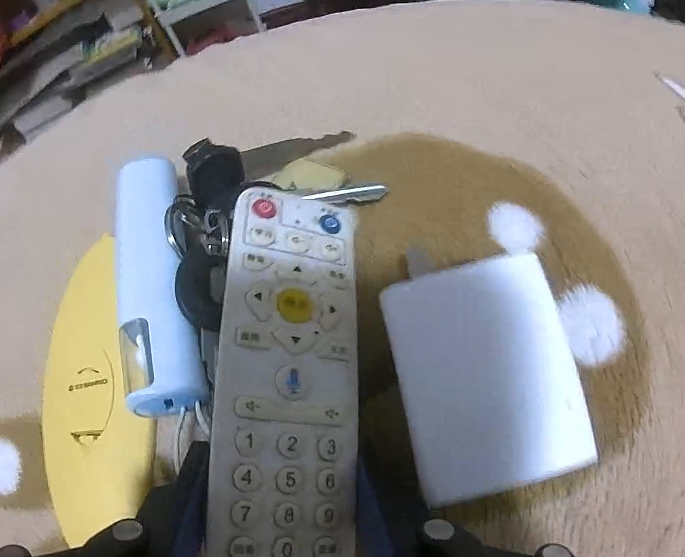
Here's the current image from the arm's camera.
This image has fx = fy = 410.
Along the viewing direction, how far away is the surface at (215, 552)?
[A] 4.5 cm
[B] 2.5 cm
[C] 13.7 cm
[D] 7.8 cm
[D]

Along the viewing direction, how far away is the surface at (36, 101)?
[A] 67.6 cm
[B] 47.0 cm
[A]

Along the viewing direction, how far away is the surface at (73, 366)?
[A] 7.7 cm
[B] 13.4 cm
[B]

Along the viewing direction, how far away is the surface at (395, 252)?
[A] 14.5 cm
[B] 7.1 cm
[A]

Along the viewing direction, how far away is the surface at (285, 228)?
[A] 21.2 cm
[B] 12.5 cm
[B]

